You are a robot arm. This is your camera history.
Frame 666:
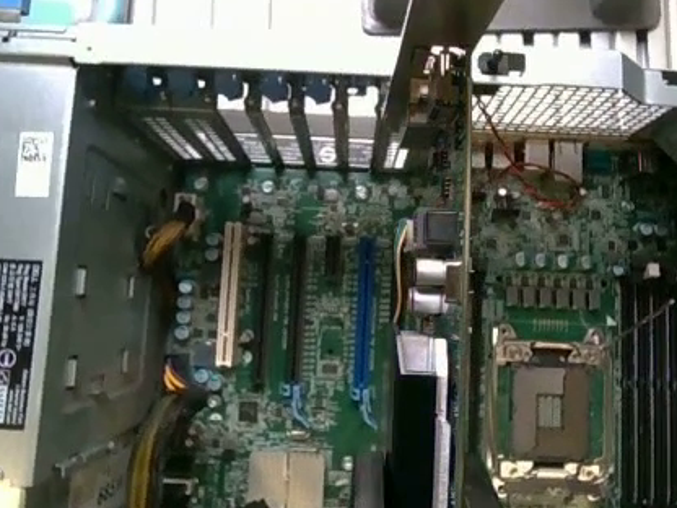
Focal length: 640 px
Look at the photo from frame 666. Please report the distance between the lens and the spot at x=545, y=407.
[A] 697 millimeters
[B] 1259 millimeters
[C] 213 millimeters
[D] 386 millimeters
[D]

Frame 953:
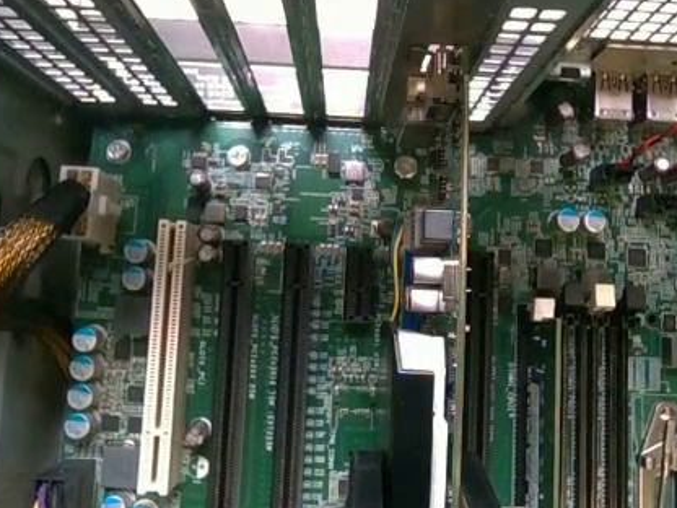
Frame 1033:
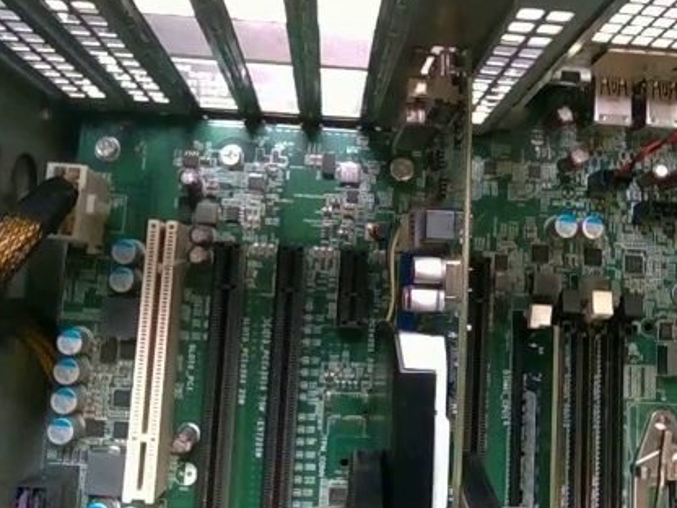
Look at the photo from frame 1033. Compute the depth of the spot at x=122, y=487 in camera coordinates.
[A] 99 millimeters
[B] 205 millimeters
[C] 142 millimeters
[B]

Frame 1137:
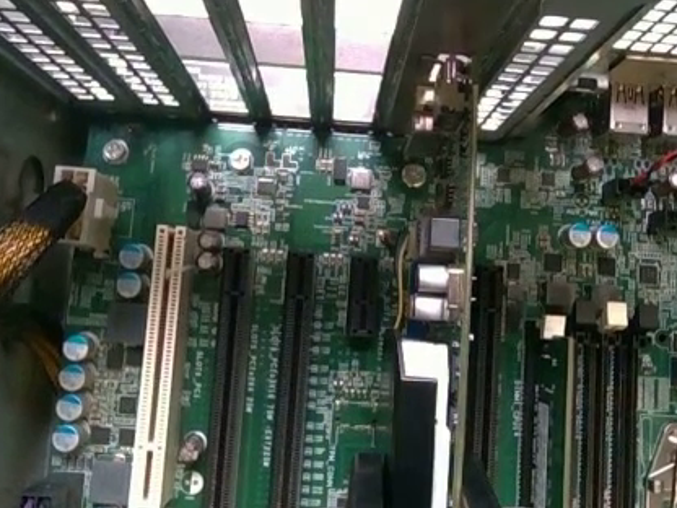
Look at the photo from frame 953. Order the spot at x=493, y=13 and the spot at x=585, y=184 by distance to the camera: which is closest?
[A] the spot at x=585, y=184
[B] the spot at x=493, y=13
[B]

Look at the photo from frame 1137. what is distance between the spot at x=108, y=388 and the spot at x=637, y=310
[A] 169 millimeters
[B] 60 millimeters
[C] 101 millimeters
[A]

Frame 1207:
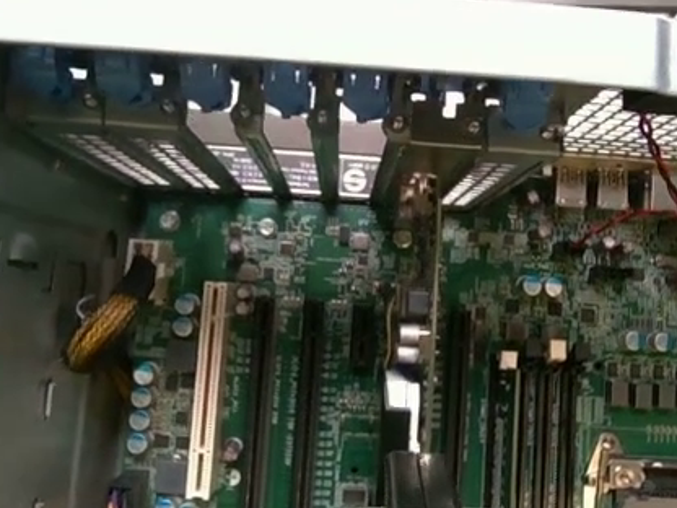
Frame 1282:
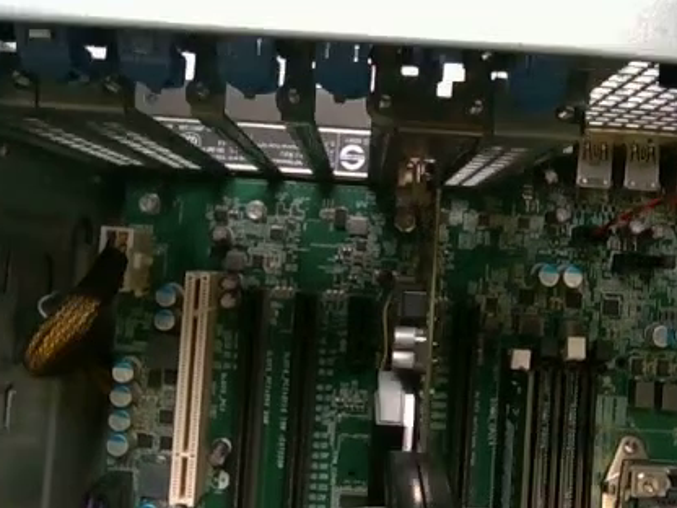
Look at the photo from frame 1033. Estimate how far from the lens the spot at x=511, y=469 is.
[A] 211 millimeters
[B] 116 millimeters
[A]

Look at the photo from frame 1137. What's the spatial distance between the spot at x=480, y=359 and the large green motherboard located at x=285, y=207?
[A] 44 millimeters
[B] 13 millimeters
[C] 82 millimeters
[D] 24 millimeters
[C]

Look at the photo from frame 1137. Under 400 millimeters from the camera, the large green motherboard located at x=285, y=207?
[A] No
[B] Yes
[B]

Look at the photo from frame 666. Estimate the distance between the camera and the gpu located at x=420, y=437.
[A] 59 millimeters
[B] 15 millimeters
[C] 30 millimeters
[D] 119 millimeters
[D]

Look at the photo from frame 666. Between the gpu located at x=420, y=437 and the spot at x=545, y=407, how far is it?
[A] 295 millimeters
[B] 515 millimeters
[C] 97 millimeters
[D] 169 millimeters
[A]

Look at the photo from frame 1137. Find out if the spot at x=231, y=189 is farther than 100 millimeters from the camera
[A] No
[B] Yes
[B]

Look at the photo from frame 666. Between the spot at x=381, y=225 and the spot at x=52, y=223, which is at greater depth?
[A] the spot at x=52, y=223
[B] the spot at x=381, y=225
[B]

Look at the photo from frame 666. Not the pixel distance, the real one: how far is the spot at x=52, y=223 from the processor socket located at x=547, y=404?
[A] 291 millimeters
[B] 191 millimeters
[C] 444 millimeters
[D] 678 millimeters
[A]

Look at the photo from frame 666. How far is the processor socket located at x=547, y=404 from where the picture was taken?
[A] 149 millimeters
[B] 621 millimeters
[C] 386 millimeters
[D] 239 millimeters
[C]

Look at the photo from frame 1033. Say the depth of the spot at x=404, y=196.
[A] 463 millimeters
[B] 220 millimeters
[B]

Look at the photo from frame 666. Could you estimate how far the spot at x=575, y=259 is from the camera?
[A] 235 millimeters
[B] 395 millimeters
[B]

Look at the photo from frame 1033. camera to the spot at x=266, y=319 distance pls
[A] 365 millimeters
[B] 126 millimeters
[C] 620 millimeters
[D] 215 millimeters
[D]

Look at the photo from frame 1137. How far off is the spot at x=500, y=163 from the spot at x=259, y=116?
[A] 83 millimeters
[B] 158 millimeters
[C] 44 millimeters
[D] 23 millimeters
[A]

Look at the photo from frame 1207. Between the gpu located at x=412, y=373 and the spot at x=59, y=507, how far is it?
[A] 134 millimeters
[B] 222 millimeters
[A]

